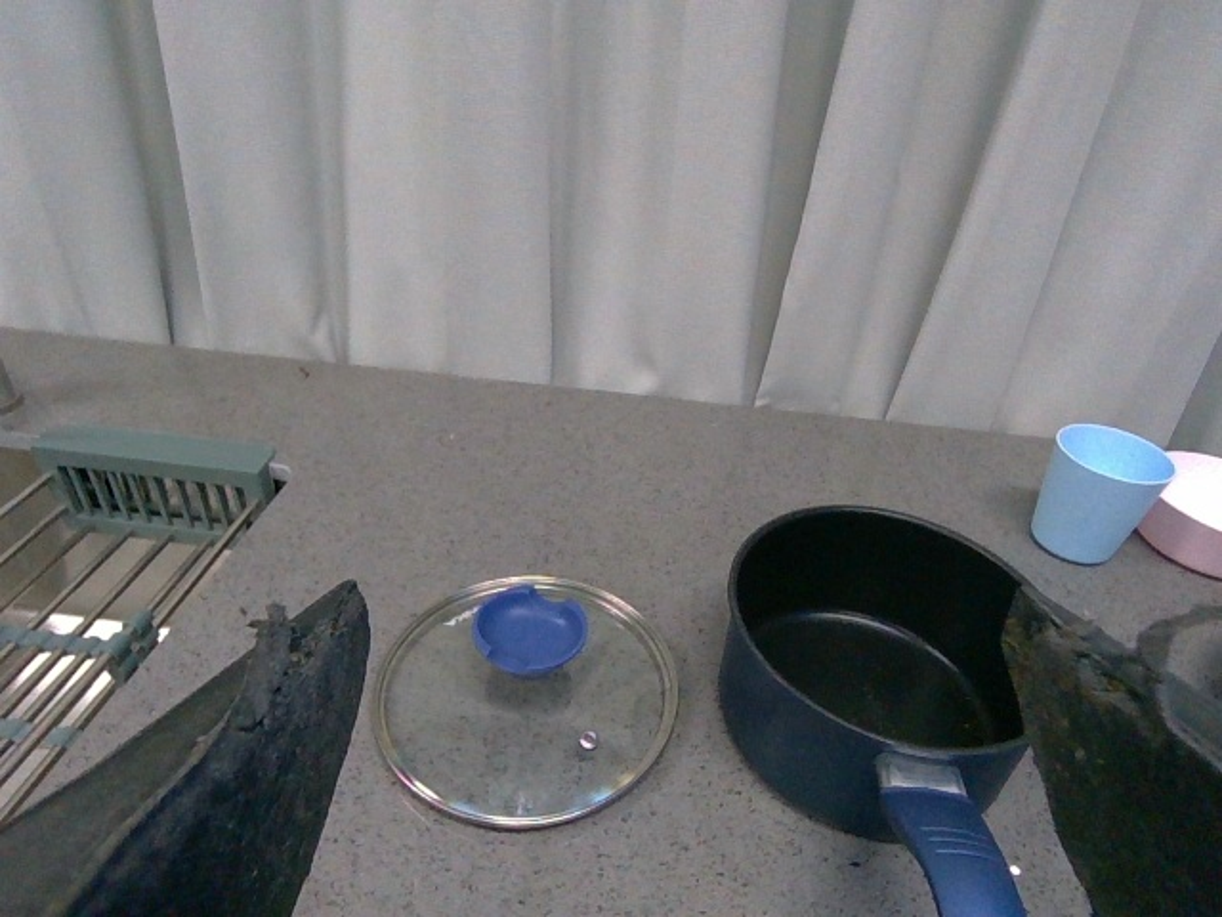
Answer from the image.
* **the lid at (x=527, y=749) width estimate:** 0.16 m
